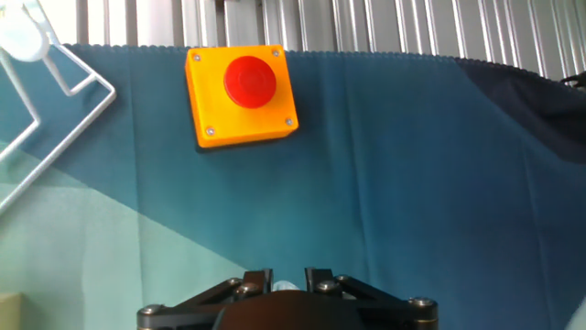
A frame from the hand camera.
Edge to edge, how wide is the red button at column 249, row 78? 1.5 inches
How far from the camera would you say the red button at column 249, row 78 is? 12.0 inches
